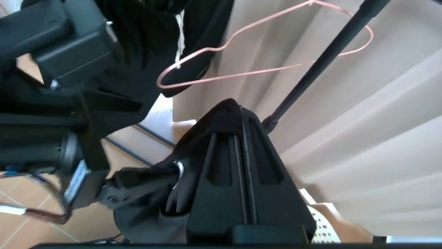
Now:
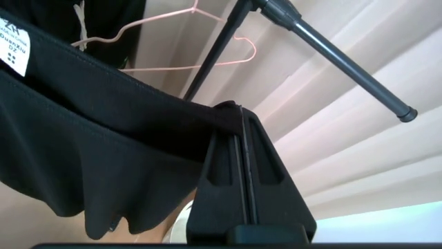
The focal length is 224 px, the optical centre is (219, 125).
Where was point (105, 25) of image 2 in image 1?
[196, 28]
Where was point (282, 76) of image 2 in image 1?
[401, 66]
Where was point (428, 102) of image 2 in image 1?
out of view
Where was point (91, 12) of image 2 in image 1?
[186, 17]
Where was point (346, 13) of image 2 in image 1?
out of view
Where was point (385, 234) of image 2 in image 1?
out of view
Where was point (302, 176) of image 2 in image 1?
[415, 184]
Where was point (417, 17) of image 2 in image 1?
out of view
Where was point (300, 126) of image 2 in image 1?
[421, 126]
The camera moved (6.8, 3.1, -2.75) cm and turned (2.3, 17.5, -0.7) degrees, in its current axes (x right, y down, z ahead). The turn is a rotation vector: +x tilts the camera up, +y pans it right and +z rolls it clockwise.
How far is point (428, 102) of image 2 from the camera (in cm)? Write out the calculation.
In image 1: out of view, so can't triangulate
Depth by eye ≈ 57.3 cm
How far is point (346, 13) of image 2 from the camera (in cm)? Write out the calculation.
In image 1: out of view, so can't triangulate
Depth by eye ≈ 49.0 cm
